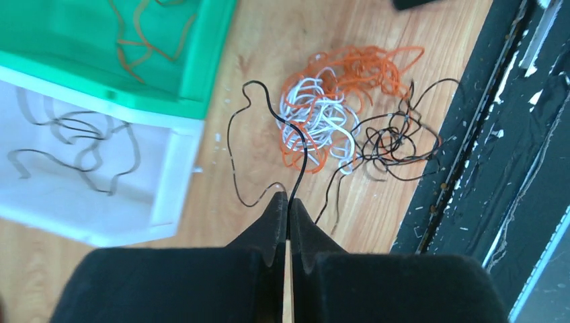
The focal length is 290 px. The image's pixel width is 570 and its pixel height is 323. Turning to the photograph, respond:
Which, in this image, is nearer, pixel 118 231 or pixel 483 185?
pixel 118 231

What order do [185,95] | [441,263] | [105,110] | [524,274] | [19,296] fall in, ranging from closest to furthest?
[441,263] → [105,110] → [185,95] → [524,274] → [19,296]

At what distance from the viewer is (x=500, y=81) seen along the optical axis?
10.93 inches

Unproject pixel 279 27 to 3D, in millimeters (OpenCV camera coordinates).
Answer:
(-10, -128, 270)

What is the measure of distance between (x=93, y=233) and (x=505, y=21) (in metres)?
0.410

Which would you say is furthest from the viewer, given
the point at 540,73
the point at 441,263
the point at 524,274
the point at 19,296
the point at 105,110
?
the point at 19,296

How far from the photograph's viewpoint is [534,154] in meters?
0.288

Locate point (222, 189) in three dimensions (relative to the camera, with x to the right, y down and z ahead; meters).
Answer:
(-0.071, 0.026, 0.308)

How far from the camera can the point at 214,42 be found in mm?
241

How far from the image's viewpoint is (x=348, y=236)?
317 millimetres

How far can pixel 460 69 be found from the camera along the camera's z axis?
0.274 m

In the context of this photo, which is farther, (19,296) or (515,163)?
(19,296)

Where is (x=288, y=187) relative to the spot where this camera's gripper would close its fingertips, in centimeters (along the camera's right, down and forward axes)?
(-0.1, 0.5, 15.5)

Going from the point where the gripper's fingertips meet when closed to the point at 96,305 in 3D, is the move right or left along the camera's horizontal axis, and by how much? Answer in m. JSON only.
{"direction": "left", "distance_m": 0.020}

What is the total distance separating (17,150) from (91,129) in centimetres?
6.8

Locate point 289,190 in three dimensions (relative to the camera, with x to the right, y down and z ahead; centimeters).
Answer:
(-0.1, 2.7, 30.5)

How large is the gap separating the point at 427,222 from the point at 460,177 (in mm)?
64

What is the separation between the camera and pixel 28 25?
251 mm

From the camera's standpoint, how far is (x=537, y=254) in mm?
310

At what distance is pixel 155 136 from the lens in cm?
29.5

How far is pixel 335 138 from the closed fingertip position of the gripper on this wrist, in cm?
15.6

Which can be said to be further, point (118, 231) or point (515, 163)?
point (515, 163)

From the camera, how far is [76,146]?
298mm

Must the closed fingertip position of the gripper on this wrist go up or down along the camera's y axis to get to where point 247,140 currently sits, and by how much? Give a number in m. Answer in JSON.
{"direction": "up", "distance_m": 0.043}

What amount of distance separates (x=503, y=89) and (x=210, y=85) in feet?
0.909

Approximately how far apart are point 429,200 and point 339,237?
0.110m

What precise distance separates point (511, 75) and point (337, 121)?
6.74 inches
